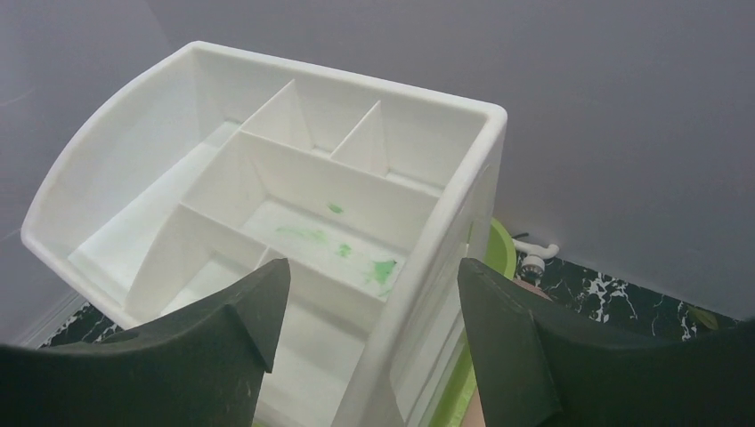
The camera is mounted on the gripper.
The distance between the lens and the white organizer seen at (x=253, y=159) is two hundred thirty-one millimetres.
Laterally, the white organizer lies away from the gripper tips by seventy-two millimetres left.
